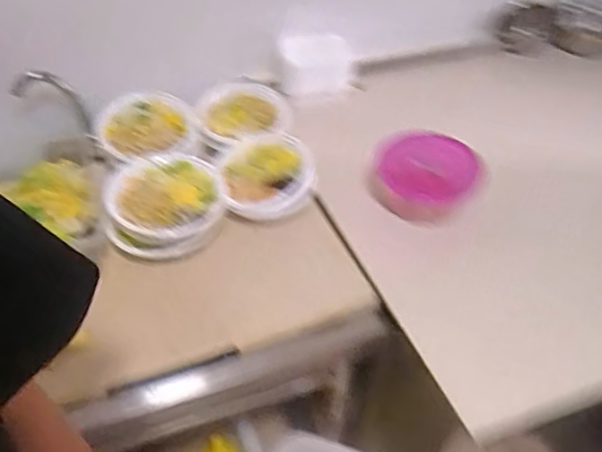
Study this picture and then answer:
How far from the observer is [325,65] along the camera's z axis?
1.16 metres

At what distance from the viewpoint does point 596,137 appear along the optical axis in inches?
43.59

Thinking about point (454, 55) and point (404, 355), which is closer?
point (404, 355)

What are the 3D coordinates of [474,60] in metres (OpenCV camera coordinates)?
(0.354, -0.340, 1.242)

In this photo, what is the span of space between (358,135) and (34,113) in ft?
1.84

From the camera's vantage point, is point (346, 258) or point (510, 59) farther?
point (510, 59)

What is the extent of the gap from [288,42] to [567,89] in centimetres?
54.5

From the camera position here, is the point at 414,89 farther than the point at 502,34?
No

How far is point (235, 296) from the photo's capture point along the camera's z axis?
2.736 feet

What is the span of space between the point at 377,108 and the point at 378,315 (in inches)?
19.48

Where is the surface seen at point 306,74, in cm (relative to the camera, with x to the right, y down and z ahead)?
(0.9, -28.3, 111.2)

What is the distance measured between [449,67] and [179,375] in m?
0.82

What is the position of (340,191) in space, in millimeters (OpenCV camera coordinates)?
(64, -57, 980)

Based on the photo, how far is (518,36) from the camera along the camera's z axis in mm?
1321

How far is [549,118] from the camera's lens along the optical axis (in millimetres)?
1135

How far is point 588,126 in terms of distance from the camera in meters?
1.12

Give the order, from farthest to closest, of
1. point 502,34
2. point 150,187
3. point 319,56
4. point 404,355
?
point 502,34 > point 319,56 > point 150,187 > point 404,355

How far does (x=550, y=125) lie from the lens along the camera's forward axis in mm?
1130

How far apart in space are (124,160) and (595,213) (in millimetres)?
795

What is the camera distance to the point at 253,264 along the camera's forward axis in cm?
86.9

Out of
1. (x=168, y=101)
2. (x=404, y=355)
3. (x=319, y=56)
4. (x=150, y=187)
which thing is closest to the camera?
(x=404, y=355)

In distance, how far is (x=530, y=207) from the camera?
1065mm

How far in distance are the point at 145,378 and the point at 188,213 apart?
235 millimetres
